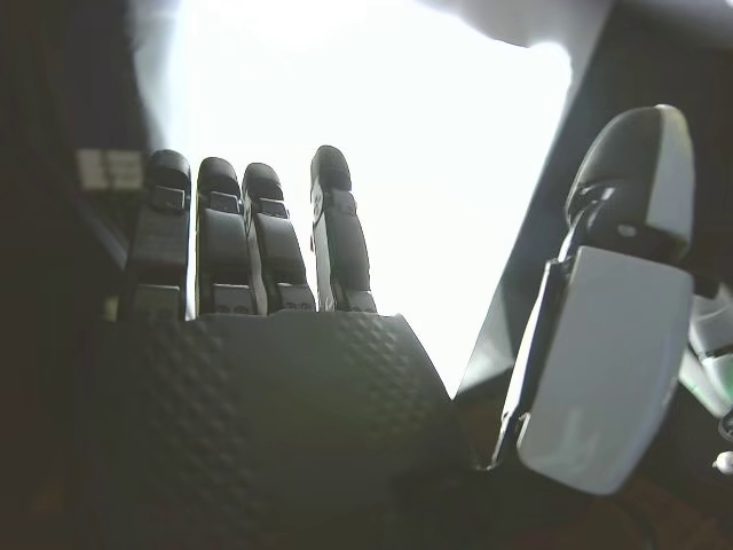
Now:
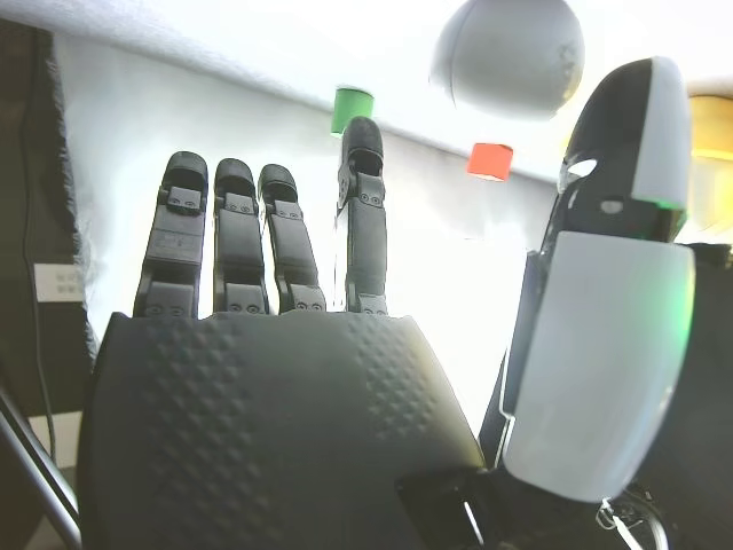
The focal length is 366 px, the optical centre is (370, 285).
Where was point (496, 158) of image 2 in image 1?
out of view
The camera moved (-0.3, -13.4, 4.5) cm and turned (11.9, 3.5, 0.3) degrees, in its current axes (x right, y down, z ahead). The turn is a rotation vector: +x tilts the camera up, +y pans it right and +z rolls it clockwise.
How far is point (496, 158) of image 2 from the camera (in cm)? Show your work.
Match in image 1: out of view, so can't triangulate
Depth ≈ 30.7 cm
